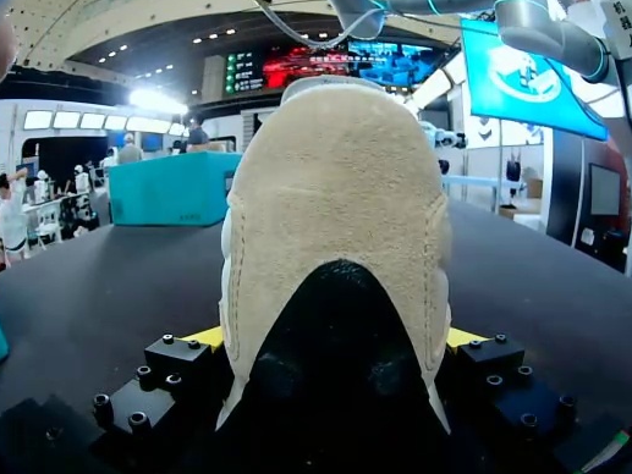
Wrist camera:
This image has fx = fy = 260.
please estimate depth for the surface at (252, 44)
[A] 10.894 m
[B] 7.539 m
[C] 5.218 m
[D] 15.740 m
C
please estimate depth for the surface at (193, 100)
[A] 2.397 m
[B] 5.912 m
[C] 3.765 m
B
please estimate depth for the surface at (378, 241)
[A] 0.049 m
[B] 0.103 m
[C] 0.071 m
C
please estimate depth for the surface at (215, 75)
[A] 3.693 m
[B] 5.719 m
B
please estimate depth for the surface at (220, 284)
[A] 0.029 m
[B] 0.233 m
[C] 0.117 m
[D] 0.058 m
B
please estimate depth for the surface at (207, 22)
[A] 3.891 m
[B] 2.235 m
A
